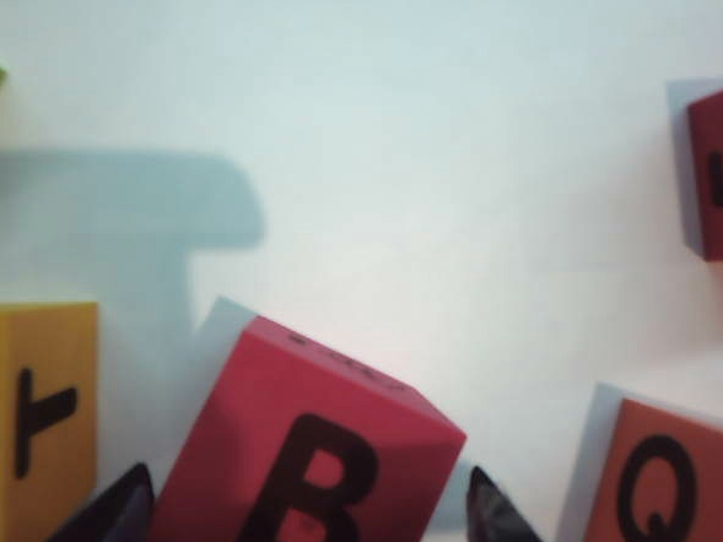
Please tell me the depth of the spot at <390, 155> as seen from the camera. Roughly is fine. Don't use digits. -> Sixteen centimetres
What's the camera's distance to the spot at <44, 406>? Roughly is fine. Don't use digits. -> Twelve centimetres
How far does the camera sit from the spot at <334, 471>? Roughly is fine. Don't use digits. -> Ten centimetres
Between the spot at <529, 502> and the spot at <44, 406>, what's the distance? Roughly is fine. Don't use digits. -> Thirteen centimetres
